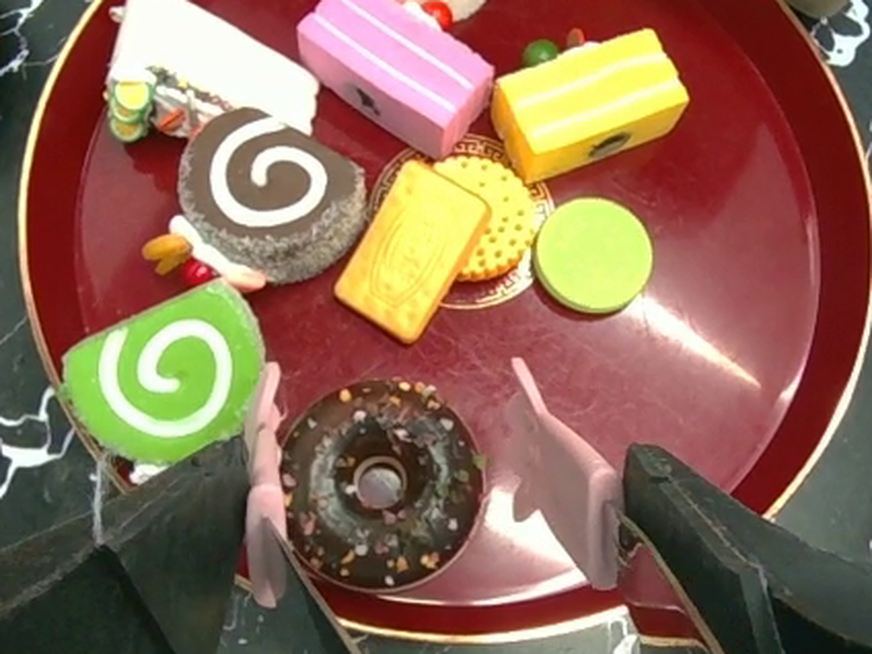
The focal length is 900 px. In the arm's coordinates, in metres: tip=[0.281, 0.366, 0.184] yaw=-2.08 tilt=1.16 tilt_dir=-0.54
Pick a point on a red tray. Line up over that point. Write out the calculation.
Red tray: pixel (712, 373)
Where the gripper would land: (417, 538)
Offset right in the picture ≈ 0.109 m
Offset up in the picture ≈ 0.063 m
Picture right, in the arm's axes = (cos(yaw), sin(yaw)) = (cos(-2.08), sin(-2.08)) = (-0.487, -0.873)
Picture up, in the arm's axes = (-sin(yaw), cos(yaw)) = (0.873, -0.487)
Move = offset right × picture right + offset up × picture up = 0.109 × (-0.487, -0.873) + 0.063 × (0.873, -0.487) = (0.002, -0.126) m
New position = tip + move = (0.281, 0.366) + (0.002, -0.126) = (0.283, 0.240) m
Distance to move = √(0.002² + (-0.126)²) = 0.126 m
Lined up to begin with (within 0.02 m)? 0.126 ≥ 0.02, so no
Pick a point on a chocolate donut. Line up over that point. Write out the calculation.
Chocolate donut: pixel (379, 463)
Where the gripper would land: (417, 538)
Offset right in the picture ≈ -0.012 m
Offset up in the picture ≈ 0.024 m
Picture right, in the arm's axes = (cos(yaw), sin(yaw)) = (cos(-2.08), sin(-2.08)) = (-0.487, -0.873)
Picture up, in the arm's axes = (-sin(yaw), cos(yaw)) = (0.873, -0.487)
Move = offset right × picture right + offset up × picture up = -0.012 × (-0.487, -0.873) + 0.024 × (0.873, -0.487) = (0.027, -0.001) m
New position = tip + move = (0.281, 0.366) + (0.027, -0.001) = (0.308, 0.365) m
Distance to move = √(0.027² + (-0.001)²) = 0.027 m
Lined up to begin with (within 0.02 m)? 0.027 ≥ 0.02, so no
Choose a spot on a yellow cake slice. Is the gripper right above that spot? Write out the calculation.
Yellow cake slice: pixel (585, 105)
Where the gripper would land: (417, 538)
Offset right in the picture ≈ 0.059 m
Offset up in the picture ≈ 0.153 m
Picture right, in the arm's axes = (cos(yaw), sin(yaw)) = (cos(-2.08), sin(-2.08)) = (-0.487, -0.873)
Picture up, in the arm's axes = (-sin(yaw), cos(yaw)) = (0.873, -0.487)
Move = offset right × picture right + offset up × picture up = 0.059 × (-0.487, -0.873) + 0.153 × (0.873, -0.487) = (0.105, -0.126) m
New position = tip + move = (0.281, 0.366) + (0.105, -0.126) = (0.386, 0.240) m
Distance to move = √(0.105² + (-0.126)²) = 0.164 m
Lined up (within 0.02 m)? 0.164 ≥ 0.02, so no
